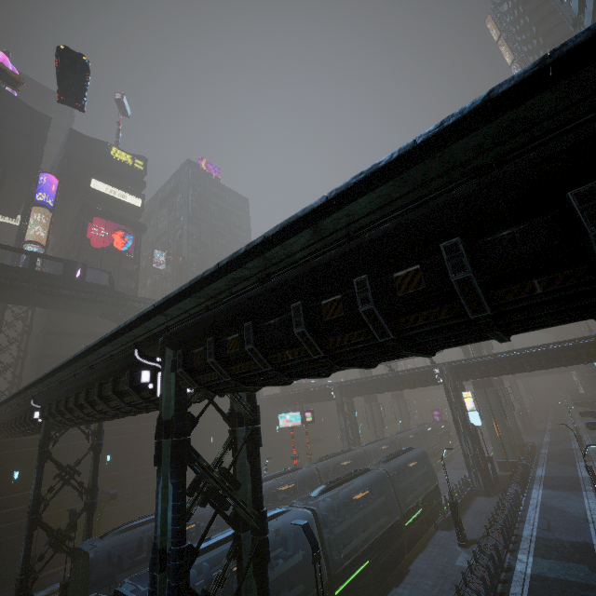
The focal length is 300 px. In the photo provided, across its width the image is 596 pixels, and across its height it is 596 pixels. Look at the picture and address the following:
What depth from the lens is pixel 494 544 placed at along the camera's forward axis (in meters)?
16.3

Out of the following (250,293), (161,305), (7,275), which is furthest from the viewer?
(7,275)

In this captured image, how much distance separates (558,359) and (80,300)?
4641cm

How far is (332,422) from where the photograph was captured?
187 ft

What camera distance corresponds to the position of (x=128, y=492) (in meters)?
29.0

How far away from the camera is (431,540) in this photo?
2039 centimetres

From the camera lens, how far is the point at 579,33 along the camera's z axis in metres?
2.59

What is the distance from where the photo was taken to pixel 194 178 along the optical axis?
63000 mm

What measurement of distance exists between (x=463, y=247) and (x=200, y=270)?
56862 millimetres

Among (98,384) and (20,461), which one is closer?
(98,384)

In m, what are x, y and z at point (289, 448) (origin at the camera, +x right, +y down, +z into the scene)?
(-1.38, 23.48, 46.53)

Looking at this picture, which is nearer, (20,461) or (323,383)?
(20,461)

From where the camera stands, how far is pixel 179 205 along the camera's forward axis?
61719 mm

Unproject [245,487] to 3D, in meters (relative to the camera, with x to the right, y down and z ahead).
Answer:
(-1.72, 6.18, 9.72)

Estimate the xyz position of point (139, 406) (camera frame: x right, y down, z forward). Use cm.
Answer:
(-555, 379, 1042)

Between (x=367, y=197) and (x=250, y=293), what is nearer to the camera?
(x=367, y=197)

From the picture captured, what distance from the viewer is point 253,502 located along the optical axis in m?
9.11

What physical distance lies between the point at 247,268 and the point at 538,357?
3113 centimetres

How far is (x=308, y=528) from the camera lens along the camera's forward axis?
10453mm

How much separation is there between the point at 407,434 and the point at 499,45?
257 ft

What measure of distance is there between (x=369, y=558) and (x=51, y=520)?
25841 millimetres

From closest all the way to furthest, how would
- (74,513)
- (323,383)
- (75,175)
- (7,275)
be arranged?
1. (74,513)
2. (7,275)
3. (75,175)
4. (323,383)

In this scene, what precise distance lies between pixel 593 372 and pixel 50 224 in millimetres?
80202
